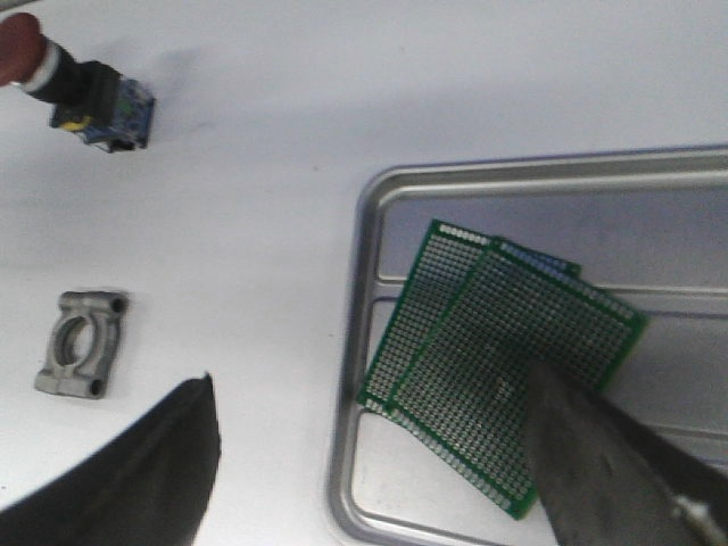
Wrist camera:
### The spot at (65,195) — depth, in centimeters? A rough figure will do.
34cm

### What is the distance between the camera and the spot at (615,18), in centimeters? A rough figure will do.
23cm

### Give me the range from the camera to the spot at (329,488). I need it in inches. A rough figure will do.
9in

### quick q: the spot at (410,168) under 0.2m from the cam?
no

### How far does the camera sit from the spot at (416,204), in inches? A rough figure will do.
9in

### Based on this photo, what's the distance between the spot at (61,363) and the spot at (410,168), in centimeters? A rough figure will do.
20cm

